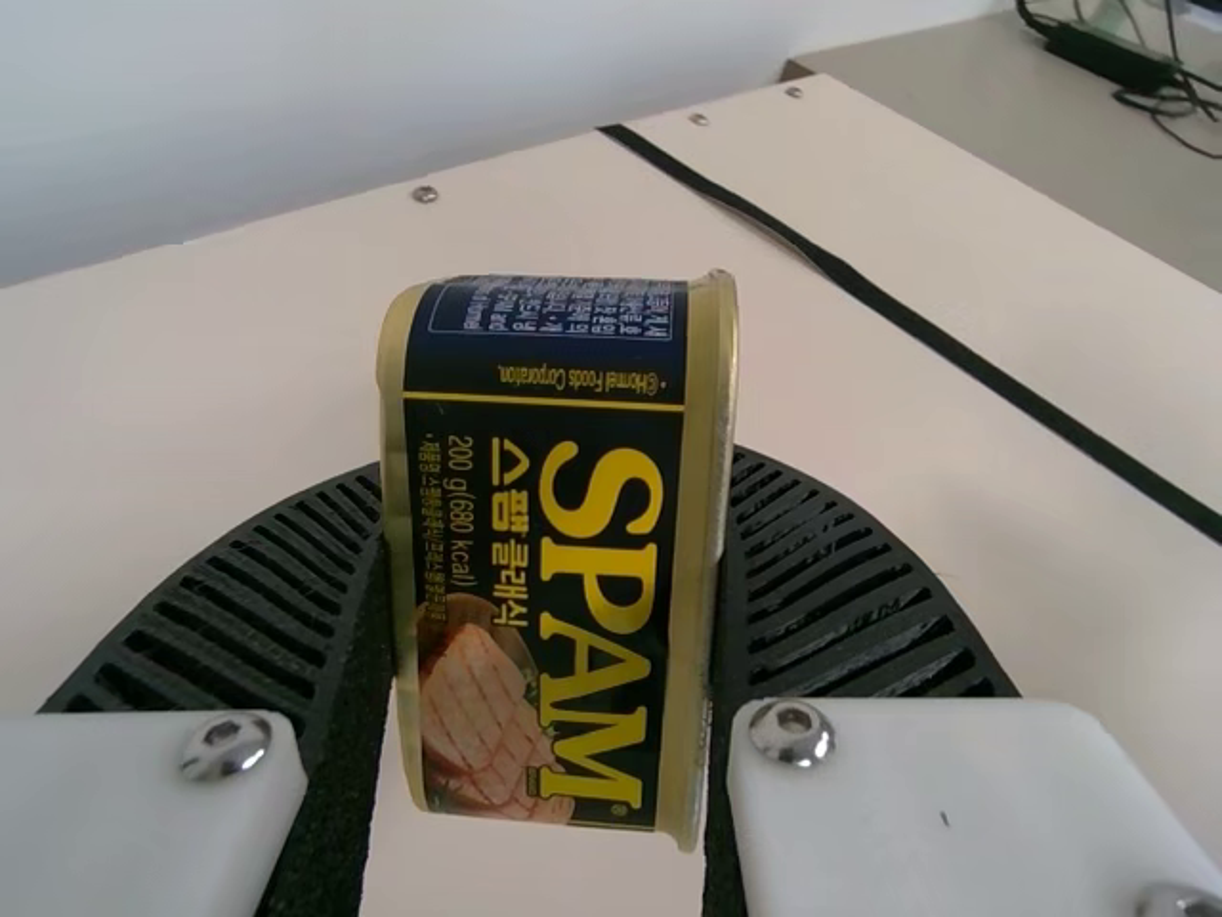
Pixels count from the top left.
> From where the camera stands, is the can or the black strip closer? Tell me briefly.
The can, it seems.
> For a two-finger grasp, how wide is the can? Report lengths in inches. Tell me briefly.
Looks like 1.8 inches.
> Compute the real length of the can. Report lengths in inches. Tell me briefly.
Looks like 3.2 inches.
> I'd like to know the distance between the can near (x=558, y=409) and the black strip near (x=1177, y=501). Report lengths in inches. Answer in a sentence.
It comes to 15.7 inches.
